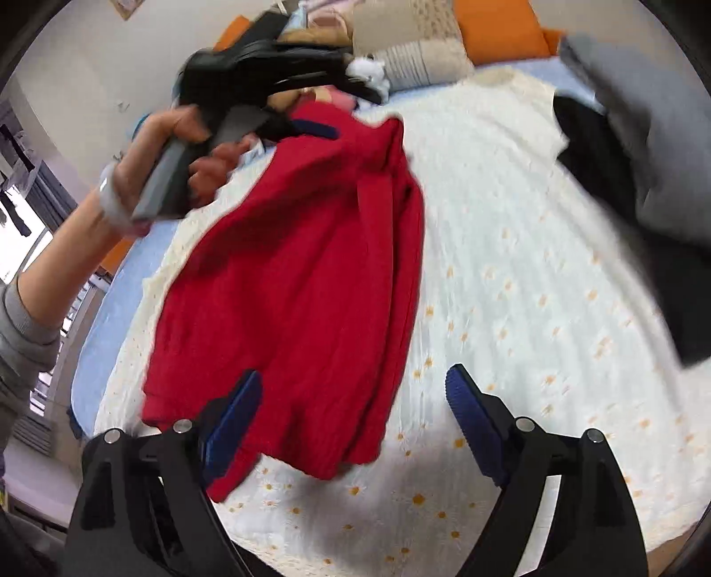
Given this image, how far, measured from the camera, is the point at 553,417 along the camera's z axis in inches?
4.84

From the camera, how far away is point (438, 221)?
257 millimetres

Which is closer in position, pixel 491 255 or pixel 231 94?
pixel 231 94

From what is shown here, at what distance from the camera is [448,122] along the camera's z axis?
14.81 inches

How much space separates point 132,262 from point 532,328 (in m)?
1.344

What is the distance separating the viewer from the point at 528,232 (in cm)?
20.3

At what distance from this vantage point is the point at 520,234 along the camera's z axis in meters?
0.207

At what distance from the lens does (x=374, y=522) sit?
133 mm

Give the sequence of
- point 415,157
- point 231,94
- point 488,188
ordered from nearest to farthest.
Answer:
1. point 231,94
2. point 488,188
3. point 415,157

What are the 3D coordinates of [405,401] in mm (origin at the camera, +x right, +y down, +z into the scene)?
(36, 75, 177)

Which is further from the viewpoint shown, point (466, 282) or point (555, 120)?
point (555, 120)

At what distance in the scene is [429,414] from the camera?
165 millimetres

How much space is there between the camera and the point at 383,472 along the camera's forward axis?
15.4cm

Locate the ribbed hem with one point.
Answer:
(231,462)

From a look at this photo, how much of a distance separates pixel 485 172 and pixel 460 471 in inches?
11.70

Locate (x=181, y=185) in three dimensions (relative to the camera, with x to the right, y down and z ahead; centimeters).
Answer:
(-12.4, -7.7, 15.6)

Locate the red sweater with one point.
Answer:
(302, 275)

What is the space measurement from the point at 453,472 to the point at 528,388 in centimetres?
7.1

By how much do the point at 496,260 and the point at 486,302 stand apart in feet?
0.136
